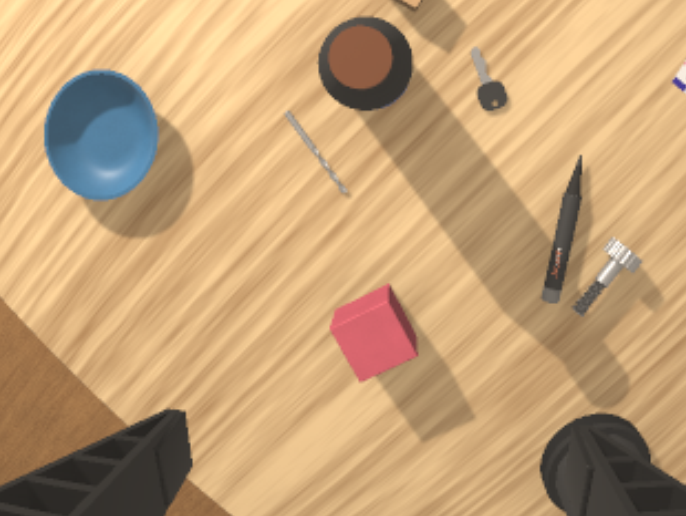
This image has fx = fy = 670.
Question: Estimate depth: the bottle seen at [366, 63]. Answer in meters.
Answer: 0.302 meters

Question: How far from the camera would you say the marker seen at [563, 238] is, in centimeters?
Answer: 44.9 centimeters

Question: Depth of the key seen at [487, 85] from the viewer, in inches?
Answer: 17.3 inches

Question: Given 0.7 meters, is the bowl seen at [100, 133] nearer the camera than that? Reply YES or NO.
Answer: YES

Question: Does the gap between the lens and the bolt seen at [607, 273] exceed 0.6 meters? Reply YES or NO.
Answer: NO

